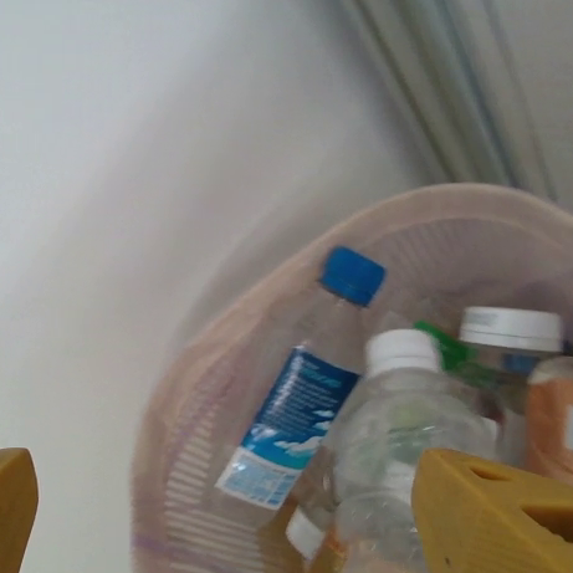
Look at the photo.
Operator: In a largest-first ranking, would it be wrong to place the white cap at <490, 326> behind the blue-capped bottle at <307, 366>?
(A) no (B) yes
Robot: A
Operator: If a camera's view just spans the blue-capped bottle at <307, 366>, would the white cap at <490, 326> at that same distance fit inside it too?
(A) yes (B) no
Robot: A
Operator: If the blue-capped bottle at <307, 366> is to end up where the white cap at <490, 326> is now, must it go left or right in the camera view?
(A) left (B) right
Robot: B
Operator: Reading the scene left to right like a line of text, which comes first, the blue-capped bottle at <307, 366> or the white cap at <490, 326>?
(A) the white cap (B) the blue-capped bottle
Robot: B
